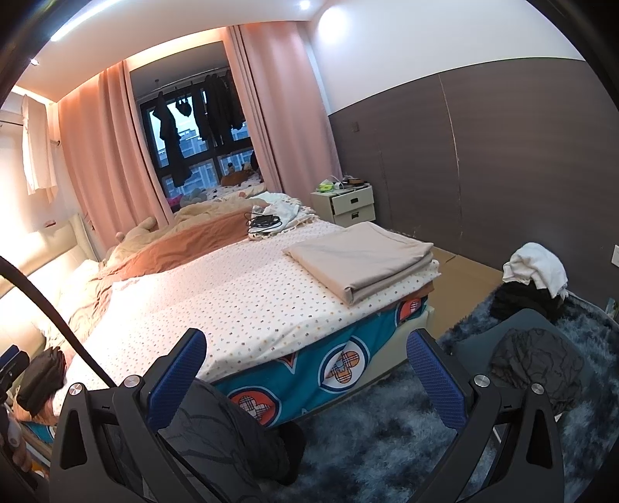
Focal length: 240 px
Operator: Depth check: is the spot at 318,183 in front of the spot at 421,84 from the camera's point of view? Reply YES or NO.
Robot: NO
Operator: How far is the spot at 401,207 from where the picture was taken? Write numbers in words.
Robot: one hundred seventy-seven centimetres
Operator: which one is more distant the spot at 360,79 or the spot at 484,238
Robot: the spot at 360,79
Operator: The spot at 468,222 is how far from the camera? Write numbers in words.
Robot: one hundred twenty-seven centimetres
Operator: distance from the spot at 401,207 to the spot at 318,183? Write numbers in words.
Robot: one hundred four centimetres
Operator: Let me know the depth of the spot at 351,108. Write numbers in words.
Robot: one hundred sixty-eight centimetres
